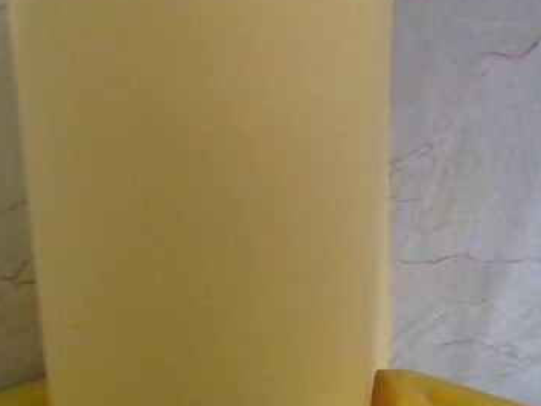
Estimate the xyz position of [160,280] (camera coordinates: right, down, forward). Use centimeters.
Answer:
(-1.3, 0.9, 6.9)

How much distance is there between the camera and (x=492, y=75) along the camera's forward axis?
0.486 feet

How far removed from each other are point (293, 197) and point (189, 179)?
1.4cm

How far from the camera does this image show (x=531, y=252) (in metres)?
0.18

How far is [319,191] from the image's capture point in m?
0.08

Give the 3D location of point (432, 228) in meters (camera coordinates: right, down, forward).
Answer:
(0.038, 0.006, 0.146)

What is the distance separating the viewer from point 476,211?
15.7 cm

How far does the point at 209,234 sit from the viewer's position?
0.07m

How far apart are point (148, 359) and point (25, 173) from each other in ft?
0.10

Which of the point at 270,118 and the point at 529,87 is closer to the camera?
the point at 270,118

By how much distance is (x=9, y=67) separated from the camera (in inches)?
2.93

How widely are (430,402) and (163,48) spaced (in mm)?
56

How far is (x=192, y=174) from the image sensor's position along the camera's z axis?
0.222 feet

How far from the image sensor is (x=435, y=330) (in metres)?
0.16

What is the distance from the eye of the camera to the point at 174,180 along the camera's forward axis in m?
0.07

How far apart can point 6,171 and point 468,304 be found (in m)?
0.13

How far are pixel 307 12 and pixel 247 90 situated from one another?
0.01m

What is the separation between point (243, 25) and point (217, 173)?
17mm

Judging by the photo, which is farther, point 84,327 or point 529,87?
point 529,87

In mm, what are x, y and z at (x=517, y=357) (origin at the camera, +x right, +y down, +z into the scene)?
(76, 48, 193)
